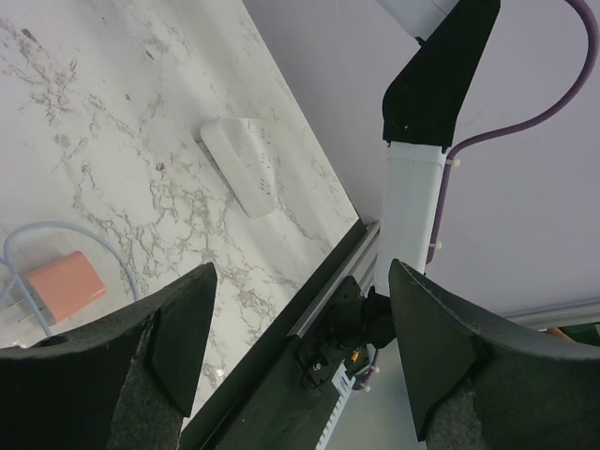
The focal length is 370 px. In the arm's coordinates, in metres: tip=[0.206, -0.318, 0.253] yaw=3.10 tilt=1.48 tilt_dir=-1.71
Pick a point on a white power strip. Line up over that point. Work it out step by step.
White power strip: at (344, 384)
Spot straight below the gripper: (77, 360)
Gap right in the image ≈ 0.358 m
Gap up in the image ≈ 0.025 m, after correcting for the viewing angle (in raw pixels, the point is below the landing spot)
Image right, in the arm's axes = (cos(yaw), sin(yaw)) = (cos(3.10), sin(3.10)) = (-0.999, 0.042)
Image up, in the arm's axes = (-sin(yaw), cos(yaw)) = (-0.042, -0.999)
Move = gap right × image right + gap up × image up = 0.358 × (-0.999, 0.042) + 0.025 × (-0.042, -0.999) = (-0.359, -0.010) m
New position = tip + move = (0.206, -0.318) + (-0.359, -0.010) = (-0.153, -0.328) m
Length of the move = √((-0.359)² + (-0.010)²) = 0.359 m
Lined up already (within 0.02 m)? 0.359 ≥ 0.02, so no
